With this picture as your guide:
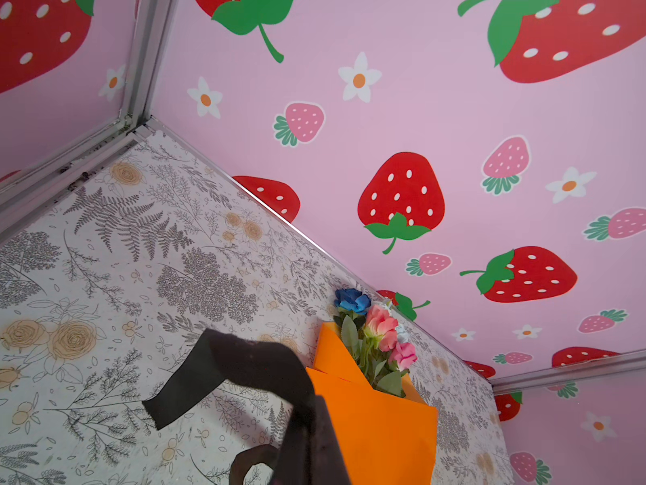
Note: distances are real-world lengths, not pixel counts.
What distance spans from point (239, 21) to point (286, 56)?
79mm

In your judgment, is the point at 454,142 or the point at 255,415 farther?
the point at 454,142

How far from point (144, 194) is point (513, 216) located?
2.142 ft

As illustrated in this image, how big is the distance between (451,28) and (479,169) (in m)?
0.21

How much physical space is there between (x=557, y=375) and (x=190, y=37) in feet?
3.79

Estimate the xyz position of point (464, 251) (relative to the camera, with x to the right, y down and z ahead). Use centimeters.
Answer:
(30.6, 2.0, 60.5)

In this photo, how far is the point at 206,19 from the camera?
16.21 inches

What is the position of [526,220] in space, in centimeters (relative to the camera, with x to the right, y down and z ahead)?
(38.7, -3.8, 53.7)

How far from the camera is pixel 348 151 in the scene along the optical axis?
1.664 feet

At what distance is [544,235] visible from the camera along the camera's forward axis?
550mm

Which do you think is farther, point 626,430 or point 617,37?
point 626,430

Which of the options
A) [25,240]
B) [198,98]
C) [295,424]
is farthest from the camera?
[198,98]

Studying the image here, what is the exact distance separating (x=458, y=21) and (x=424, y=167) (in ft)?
0.64

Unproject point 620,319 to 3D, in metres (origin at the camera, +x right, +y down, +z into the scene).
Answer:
(0.685, 0.167, 0.650)

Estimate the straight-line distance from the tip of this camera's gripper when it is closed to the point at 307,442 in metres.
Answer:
0.02

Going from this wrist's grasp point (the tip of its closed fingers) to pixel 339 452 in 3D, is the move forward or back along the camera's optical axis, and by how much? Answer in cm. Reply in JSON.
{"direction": "back", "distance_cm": 2.5}

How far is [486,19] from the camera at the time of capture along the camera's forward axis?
37.1cm

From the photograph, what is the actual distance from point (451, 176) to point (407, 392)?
0.41 metres

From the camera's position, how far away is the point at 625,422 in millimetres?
664

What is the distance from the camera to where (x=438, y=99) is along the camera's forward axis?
1.427 feet

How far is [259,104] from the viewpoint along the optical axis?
47.8 centimetres

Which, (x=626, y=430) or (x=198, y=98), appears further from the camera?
(x=626, y=430)

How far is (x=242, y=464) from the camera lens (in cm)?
32.2

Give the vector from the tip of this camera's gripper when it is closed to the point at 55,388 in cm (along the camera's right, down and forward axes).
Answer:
(-26.6, 8.3, 16.4)

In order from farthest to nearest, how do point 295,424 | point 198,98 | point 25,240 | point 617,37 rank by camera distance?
point 198,98 > point 617,37 > point 25,240 > point 295,424

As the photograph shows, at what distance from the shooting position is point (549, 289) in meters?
0.63

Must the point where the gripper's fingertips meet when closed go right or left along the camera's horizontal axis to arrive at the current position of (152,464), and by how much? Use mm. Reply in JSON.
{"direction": "left", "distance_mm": 180}
